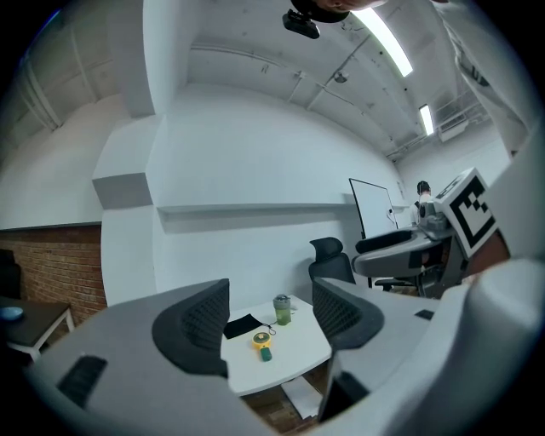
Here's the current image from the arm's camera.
> What depth does the camera see the spot at [348, 117] at?
182.7 centimetres
> Checking: how far is the spot at [278, 289] from my camera right now?
94.1 centimetres
> Which is nearer in depth, the spot at [267, 290] or the spot at [307, 152]?
the spot at [267, 290]
> Has the spot at [232, 189] got more than 54 centimetres of space between it and the camera? True or false?
true
